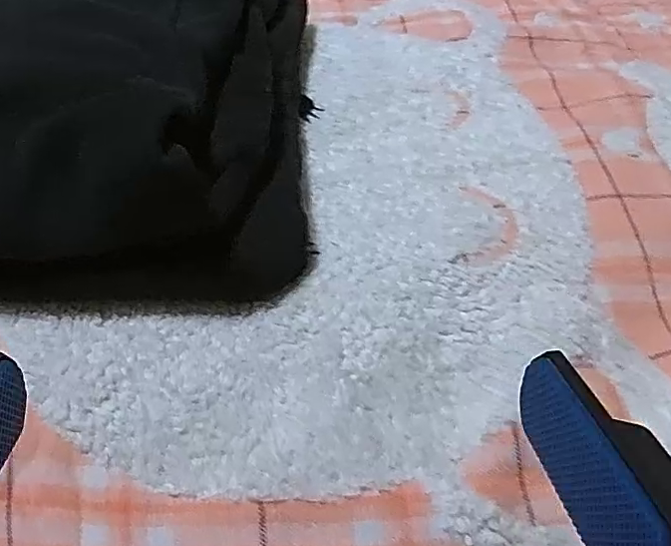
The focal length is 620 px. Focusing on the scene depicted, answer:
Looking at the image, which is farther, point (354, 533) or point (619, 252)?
point (619, 252)

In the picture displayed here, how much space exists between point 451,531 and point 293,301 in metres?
0.09

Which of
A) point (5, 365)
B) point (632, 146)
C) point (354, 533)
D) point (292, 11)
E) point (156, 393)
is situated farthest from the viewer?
point (292, 11)

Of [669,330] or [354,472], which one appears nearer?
[354,472]

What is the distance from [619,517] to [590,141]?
0.766 ft

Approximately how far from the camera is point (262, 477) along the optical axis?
0.17m

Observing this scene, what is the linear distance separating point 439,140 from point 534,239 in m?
0.07

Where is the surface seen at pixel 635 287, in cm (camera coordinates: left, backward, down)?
(-11.6, -21.9, 0.9)

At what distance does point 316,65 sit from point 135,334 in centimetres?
19.6

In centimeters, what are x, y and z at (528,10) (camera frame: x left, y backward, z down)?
(-13.6, -37.9, -17.4)

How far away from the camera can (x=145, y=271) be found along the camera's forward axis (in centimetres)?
21.6

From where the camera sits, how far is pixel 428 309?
0.21 meters

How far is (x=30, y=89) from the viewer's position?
0.671 feet

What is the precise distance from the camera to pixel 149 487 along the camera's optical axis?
17.0cm

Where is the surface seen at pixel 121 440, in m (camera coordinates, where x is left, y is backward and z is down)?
(0.065, -0.178, 0.054)

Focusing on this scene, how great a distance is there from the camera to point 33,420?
18.0 cm

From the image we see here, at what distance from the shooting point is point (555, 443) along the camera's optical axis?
10.3 cm

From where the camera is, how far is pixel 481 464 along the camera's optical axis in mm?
177

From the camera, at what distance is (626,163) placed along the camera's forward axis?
10.37 inches

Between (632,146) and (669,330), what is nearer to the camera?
(669,330)

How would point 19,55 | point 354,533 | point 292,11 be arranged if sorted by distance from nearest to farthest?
point 354,533 < point 19,55 < point 292,11

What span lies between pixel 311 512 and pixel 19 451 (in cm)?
9.3

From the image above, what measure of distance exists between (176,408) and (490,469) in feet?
0.32
